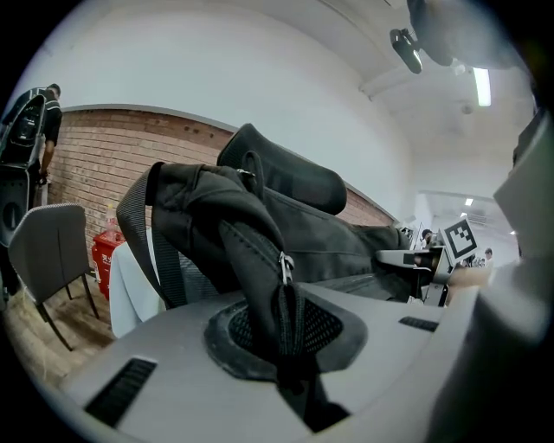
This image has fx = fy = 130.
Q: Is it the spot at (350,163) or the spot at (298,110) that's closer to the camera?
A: The spot at (298,110), by the look of it.
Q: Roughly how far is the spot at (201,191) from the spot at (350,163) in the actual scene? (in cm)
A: ~134.5 centimeters
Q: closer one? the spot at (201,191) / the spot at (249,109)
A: The spot at (201,191), by the look of it.
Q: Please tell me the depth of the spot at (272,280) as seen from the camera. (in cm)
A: The camera is 8.8 centimeters from the spot at (272,280).
